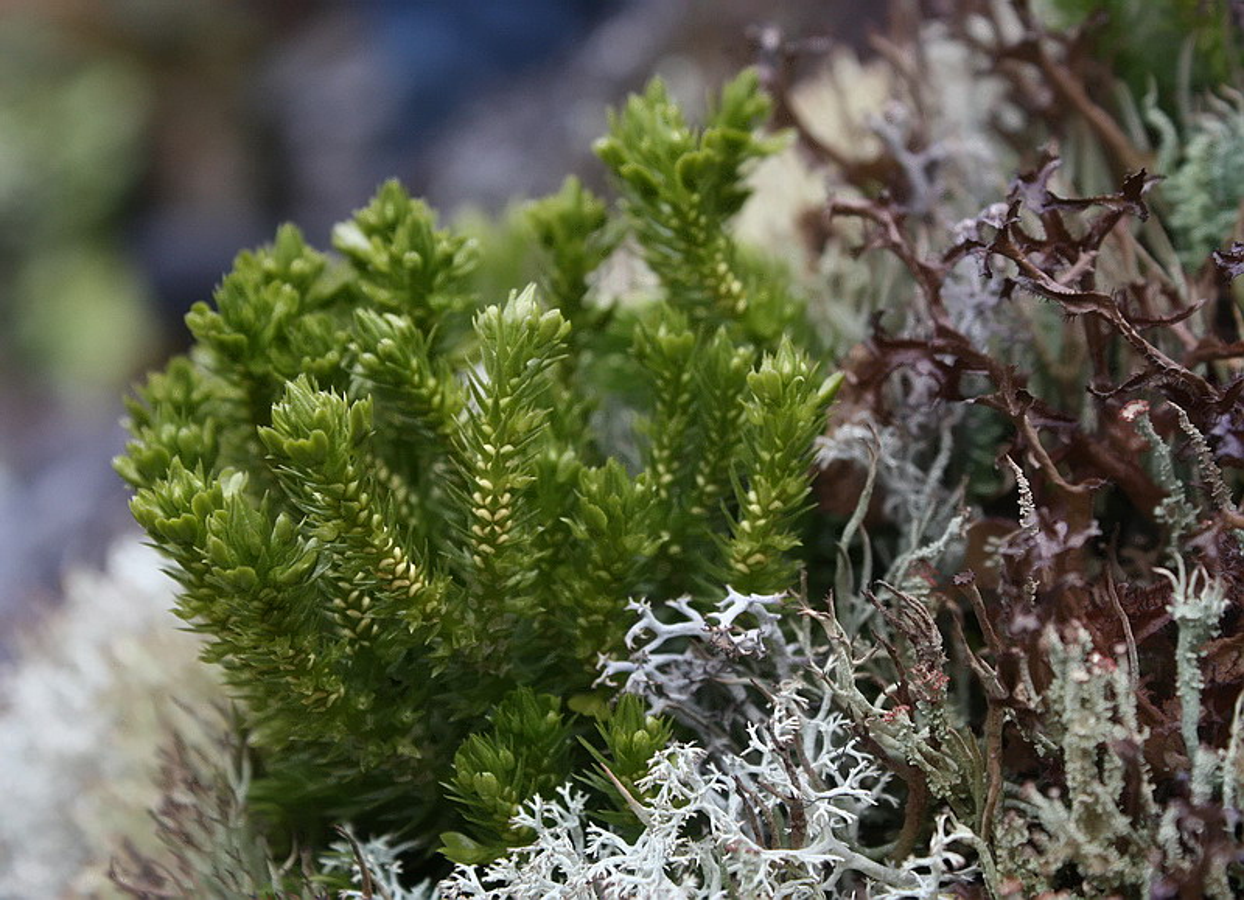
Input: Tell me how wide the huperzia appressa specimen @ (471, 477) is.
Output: It measures about 8 cm.
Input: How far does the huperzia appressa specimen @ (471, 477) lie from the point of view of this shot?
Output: It's roughly 17 cm from the lens.
